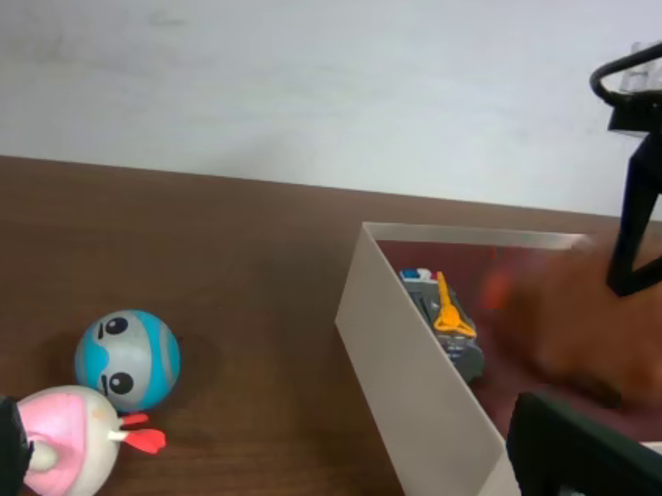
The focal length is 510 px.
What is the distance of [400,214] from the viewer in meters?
0.624

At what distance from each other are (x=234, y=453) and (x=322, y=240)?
0.903 ft

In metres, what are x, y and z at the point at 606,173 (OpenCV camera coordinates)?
(0.372, -0.102, 0.732)

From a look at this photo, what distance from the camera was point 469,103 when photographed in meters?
0.636

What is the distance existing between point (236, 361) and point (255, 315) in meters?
0.054

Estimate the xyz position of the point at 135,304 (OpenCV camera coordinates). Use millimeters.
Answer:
(-151, 44, 376)

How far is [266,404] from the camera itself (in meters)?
0.323

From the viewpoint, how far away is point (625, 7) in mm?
616

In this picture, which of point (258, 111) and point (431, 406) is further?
point (258, 111)

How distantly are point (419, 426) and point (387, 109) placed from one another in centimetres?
43.1

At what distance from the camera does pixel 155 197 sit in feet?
1.750

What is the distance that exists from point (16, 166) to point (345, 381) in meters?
0.438

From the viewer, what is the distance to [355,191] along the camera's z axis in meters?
0.658

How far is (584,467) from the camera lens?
79 mm

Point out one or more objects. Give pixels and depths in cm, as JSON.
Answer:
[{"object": "plush", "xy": [592, 334], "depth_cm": 33.1}]

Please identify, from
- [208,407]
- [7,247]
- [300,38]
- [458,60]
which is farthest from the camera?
[458,60]

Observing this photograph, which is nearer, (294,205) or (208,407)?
(208,407)

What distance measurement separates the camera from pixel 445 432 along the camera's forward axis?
25.0 centimetres
